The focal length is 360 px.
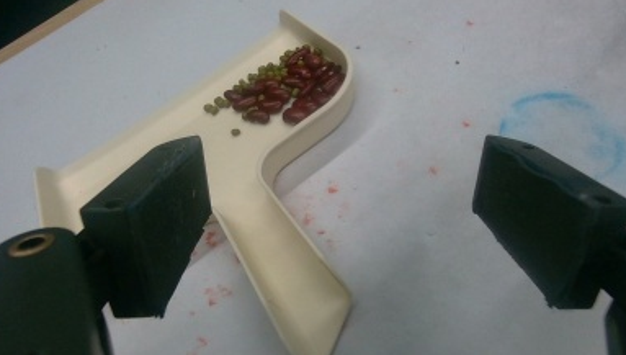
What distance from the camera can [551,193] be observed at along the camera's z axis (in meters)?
0.07

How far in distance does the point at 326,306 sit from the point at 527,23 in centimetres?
18.0

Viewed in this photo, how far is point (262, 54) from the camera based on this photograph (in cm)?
23.6

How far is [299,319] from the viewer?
0.14 metres

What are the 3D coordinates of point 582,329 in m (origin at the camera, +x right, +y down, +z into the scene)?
(0.088, 0.049, 0.111)

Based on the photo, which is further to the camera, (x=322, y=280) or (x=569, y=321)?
(x=322, y=280)

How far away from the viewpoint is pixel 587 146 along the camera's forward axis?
142 mm

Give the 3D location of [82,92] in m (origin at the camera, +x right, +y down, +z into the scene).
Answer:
(-0.174, -0.064, 0.272)

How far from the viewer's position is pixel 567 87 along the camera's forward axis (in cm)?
16.0

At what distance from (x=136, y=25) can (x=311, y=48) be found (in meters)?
0.18

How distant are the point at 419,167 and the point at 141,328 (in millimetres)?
141

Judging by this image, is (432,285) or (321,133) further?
(321,133)

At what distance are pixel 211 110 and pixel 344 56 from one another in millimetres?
85

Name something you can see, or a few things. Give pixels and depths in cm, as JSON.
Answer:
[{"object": "beans", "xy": [285, 85], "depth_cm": 20.7}]

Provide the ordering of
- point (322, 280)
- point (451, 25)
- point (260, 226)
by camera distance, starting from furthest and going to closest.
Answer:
1. point (451, 25)
2. point (260, 226)
3. point (322, 280)

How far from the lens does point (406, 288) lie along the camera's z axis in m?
0.13

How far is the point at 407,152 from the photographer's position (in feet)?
0.54

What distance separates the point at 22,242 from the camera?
0.07 metres
